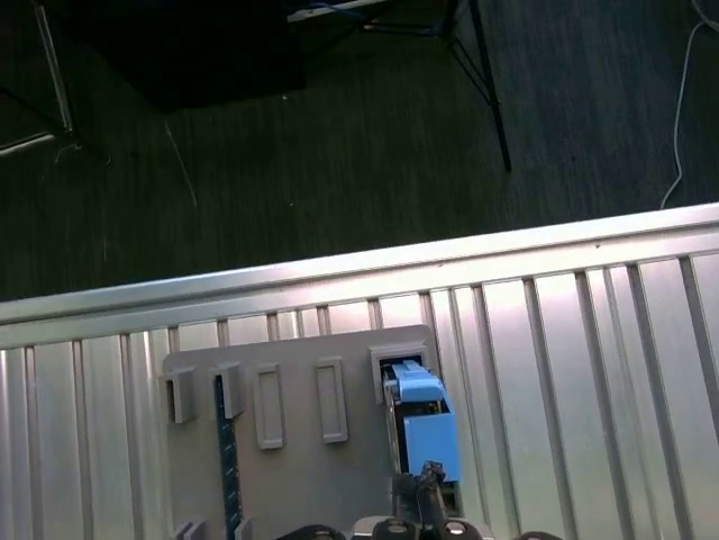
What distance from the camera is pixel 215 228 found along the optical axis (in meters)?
1.107

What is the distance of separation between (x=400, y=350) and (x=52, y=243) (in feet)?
3.812

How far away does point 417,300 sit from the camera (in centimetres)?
33.5

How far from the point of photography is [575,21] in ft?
3.680

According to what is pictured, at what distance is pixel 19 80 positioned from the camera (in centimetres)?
116.2

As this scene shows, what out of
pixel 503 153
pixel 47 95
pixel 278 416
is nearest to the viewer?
pixel 278 416

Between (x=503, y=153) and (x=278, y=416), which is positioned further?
(x=503, y=153)

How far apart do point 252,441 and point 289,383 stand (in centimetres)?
5.0

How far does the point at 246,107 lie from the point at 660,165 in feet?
3.410

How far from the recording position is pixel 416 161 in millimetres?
1098

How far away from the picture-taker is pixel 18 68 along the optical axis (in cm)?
116.5

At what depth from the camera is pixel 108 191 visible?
1128mm

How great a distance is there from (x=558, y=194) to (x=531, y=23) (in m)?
0.449

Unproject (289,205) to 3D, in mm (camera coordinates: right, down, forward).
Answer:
(-174, -172, 1102)

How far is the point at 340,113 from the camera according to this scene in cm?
111.5

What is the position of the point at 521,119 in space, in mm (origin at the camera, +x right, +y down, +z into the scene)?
(404, -385, 1100)

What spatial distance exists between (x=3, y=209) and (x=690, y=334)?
143.6cm

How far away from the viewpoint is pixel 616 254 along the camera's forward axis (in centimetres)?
33.4

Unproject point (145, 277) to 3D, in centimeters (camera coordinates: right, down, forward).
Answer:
(-53.6, 0.6, 110.8)

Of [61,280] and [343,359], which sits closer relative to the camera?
[343,359]

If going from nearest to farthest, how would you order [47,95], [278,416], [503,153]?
[278,416], [503,153], [47,95]

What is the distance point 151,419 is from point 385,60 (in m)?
1.049

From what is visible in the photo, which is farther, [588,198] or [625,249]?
[588,198]
